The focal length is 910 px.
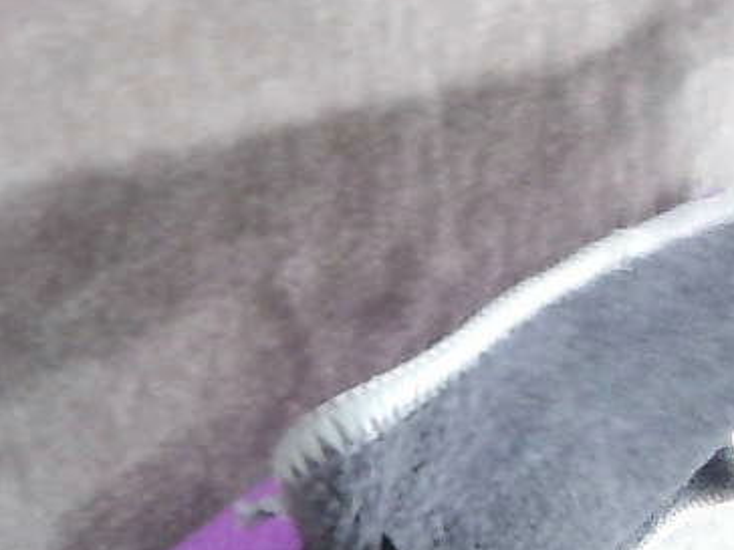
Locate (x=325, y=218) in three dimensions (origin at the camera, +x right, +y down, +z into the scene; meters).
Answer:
(-0.008, -0.011, 0.178)

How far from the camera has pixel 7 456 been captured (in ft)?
0.45

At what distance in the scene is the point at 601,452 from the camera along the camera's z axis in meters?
0.18

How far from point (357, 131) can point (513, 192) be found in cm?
5.4

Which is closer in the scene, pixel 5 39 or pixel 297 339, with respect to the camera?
pixel 5 39

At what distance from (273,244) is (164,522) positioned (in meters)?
0.05

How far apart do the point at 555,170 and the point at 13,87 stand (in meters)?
0.14

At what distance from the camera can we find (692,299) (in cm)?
20.7

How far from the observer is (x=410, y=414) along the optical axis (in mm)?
111

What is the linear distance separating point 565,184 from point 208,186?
0.11 metres

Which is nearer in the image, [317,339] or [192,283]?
[192,283]

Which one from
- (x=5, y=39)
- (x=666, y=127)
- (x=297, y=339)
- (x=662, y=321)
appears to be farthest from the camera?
(x=666, y=127)

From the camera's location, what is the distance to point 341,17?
17.4cm

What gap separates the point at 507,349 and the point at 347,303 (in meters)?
0.05

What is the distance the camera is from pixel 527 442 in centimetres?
16.0

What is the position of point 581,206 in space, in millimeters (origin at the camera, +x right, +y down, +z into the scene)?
(56, -18, 243)

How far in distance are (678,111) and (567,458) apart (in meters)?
0.14

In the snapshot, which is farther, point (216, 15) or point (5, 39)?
point (216, 15)

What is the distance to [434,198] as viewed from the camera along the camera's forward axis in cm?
20.0

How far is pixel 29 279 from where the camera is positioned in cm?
13.7

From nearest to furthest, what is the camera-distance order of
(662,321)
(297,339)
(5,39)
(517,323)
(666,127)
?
(5,39) < (517,323) < (297,339) < (662,321) < (666,127)

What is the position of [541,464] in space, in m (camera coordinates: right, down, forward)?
(0.032, 0.034, 0.165)

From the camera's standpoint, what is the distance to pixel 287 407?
17.8cm
